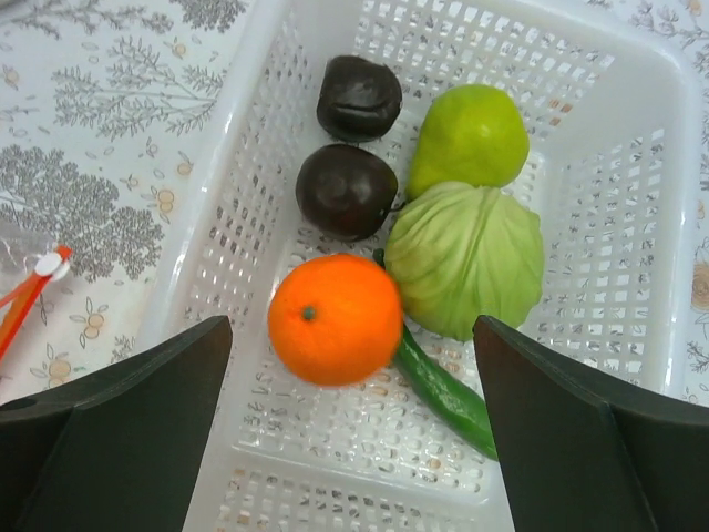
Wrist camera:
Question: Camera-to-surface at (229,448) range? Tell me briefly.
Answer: Somewhere near 28 cm.

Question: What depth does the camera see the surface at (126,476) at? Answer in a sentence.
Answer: I'd estimate 8 cm.

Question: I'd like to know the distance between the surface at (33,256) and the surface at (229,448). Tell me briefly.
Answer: 18 cm or so.

